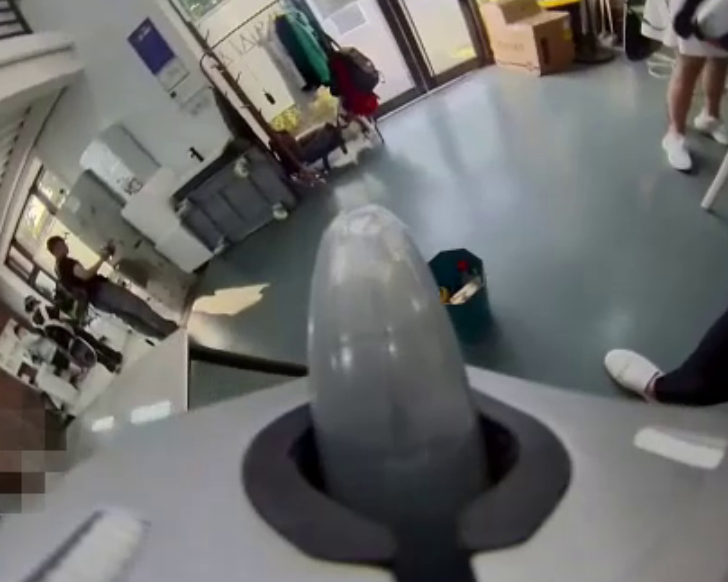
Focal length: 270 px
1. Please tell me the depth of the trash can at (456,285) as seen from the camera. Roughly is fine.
Around 1.0 m.
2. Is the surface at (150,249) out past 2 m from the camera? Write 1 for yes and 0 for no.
1
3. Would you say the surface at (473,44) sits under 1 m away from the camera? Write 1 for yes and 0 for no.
0
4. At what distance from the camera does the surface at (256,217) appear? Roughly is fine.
It's roughly 2.4 m from the lens.
